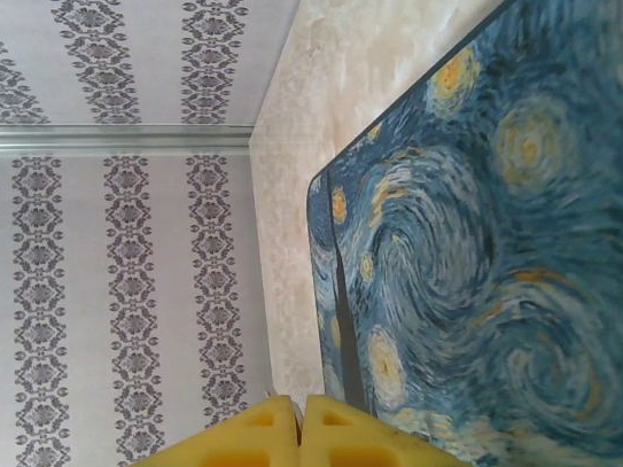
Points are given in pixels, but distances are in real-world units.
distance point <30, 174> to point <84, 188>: 82 millimeters
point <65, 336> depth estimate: 667 millimeters
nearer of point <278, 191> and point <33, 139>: point <278, 191>
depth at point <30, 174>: 699 millimeters
